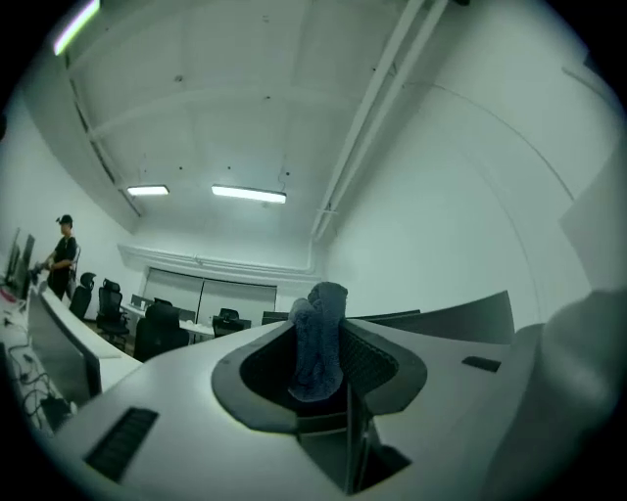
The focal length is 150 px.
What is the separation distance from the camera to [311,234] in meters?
3.07

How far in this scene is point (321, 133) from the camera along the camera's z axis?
172.2 cm

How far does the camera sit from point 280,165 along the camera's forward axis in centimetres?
218.6

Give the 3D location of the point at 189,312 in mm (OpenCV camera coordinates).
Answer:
(-2541, 1281, 2344)

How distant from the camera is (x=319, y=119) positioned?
5.078ft

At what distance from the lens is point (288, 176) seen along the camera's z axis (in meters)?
2.38

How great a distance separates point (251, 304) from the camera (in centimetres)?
289.7

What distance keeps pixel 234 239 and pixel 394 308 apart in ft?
10.04

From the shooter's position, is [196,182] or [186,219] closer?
[196,182]

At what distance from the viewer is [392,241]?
4.351ft

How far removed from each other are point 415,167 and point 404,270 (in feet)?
2.97

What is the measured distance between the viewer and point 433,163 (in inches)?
33.57

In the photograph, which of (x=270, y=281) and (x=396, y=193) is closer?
(x=396, y=193)

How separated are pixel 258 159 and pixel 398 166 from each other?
6.619 feet

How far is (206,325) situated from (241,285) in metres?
1.14

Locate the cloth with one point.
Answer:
[317, 341]

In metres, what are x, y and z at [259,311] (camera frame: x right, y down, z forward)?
(-1.170, 1.307, 2.879)

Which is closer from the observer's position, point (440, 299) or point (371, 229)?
point (440, 299)
